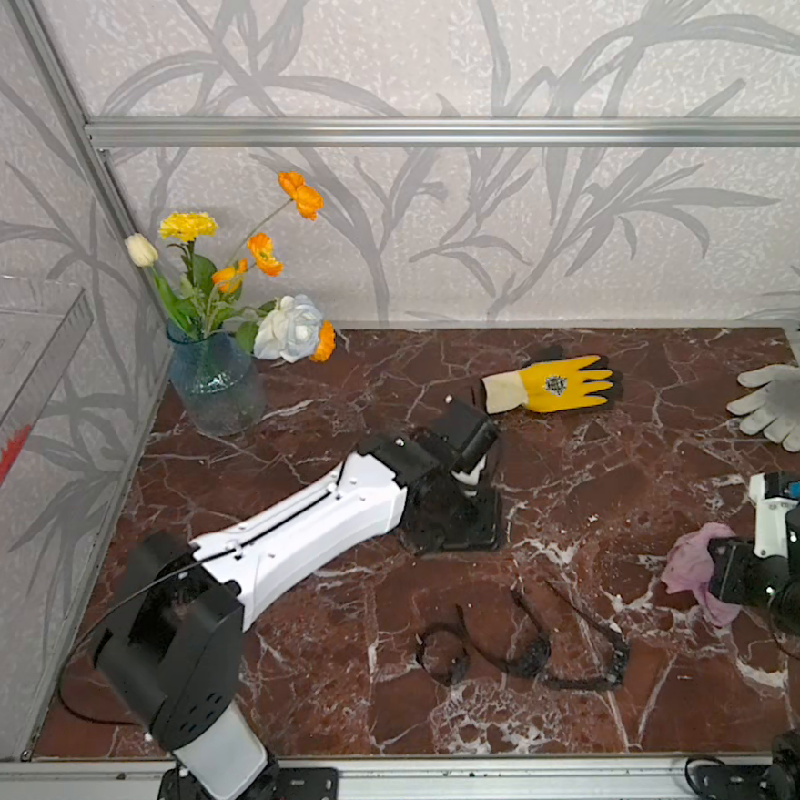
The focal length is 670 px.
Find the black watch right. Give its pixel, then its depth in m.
(618, 672), 0.805 m
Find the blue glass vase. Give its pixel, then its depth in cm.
(223, 399), 102.4 cm
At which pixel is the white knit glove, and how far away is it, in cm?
(790, 400), 112.0 cm
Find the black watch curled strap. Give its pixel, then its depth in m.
(440, 653), 0.862 m
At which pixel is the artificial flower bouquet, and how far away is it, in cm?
(287, 328), 83.2 cm
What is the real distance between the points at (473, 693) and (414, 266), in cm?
69.3
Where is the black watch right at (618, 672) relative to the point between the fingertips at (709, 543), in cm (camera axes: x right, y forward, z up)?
-10.8, 0.3, -15.5
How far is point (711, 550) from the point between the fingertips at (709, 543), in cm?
1.4
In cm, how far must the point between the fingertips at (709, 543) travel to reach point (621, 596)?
16.6
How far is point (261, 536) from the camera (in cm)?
49.6
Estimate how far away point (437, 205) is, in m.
1.08
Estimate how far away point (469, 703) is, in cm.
82.2
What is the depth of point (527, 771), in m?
0.78
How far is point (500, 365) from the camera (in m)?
1.18
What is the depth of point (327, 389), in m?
1.14
